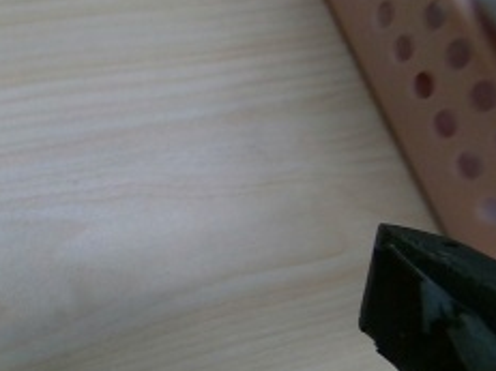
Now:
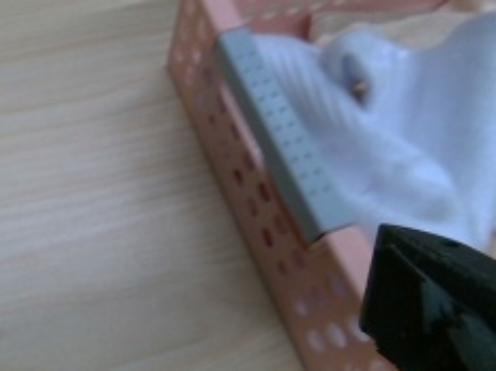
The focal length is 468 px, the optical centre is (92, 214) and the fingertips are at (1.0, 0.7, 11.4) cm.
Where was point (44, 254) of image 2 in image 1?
[134, 135]
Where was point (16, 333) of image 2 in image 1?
[98, 227]
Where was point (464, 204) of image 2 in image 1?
out of view
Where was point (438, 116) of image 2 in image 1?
out of view
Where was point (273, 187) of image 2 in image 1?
[490, 34]
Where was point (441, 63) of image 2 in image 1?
out of view
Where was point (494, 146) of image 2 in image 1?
out of view
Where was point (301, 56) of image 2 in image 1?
out of view
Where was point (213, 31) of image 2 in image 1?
out of view
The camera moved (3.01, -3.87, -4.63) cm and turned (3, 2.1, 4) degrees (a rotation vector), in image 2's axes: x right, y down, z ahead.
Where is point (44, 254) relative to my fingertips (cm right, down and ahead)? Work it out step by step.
Match in image 1: (134, 135)
Lens distortion: small
With the camera's turn undone = (134, 135) rotated by (-3, -2.1, -4) degrees = (112, 158)
Shift in y = 158 - 254 = -96 px
Pixels from centre = 158 - 214 = -56 px
Depth = (focal length * move down - pixels from centre * move ahead) / shift = (468 * (-3.87) - (-56) * (-4.63)) / (-96) = (-1811.16 - 259.28) / (-96) = -2070.44 / (-96) = 21.6 cm
Right of the camera = (x - centre x) * depth / focal length = (44 - 92) * 21.6 / 468 = -2.2 cm
Down from the camera = (y - centre y) * depth / focal length = (254 - 214) * 21.6 / 468 = 1.8 cm
Offset = (right, down, depth) - fingertips = (-2.2, 1.8, 21.6) - (1.0, 0.7, 11.4) = (-3.2, 1.1, 10.2) cm
Between the fingers? no
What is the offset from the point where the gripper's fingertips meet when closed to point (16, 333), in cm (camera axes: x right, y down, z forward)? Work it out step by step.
Match in image 1: (98, 227)
Lens distortion: small
With the camera's turn undone = (98, 227) rotated by (-3, -2.1, -4) degrees = (83, 252)
Shift in y = 252 - 333 = -81 px
Pixels from centre = 252 - 214 = 38 px
Depth = (focal length * move down - pixels from centre * move ahead) / shift = (468 * (-3.87) - 38 * (-4.63)) / (-81) = (-1811.16 - (-175.94)) / (-81) = -1635.22 / (-81) = 20.2 cm
Right of the camera = (x - centre x) * depth / focal length = (16 - 92) * 20.2 / 468 = -3.3 cm
Down from the camera = (y - centre y) * depth / focal length = (333 - 214) * 20.2 / 468 = 5.1 cm
Offset = (right, down, depth) - fingertips = (-3.3, 5.1, 20.2) - (1.0, 0.7, 11.4) = (-4.3, 4.4, 8.8) cm
Between the fingers? no
